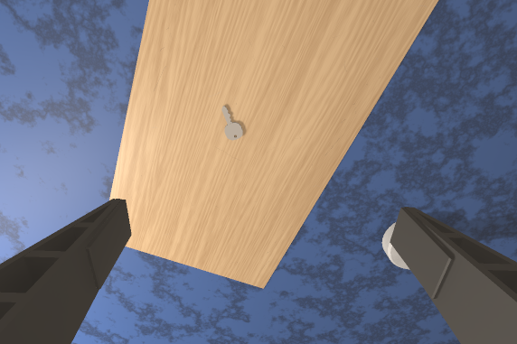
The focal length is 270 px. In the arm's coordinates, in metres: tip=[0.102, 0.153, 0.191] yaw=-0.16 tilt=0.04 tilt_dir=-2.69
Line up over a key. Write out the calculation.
Key: at (231, 126)
Where the gripper would land: (254, 96)
Error right in the picture: about -0.027 m
Error up in the picture: about -0.040 m
Picture right, in the arm's axes = (cos(yaw), sin(yaw)) = (cos(-0.16), sin(-0.16)) = (0.987, -0.159)
Picture up, in the arm's axes = (-sin(yaw), cos(yaw)) = (0.159, 0.987)
Move = error right * picture right + error up * picture up = -0.027 * (0.987, -0.159) + (-0.040) * (0.159, 0.987) = (-0.033, -0.035) m
Goal = tip + move = (0.102, 0.153) + (-0.033, -0.035) = (0.069, 0.118) m
Length of the move = sqrt((-0.033)^2 + (-0.035)^2) = 0.048 m
Already lined up (within 0.02 m)? 0.048 >= 0.02, so no
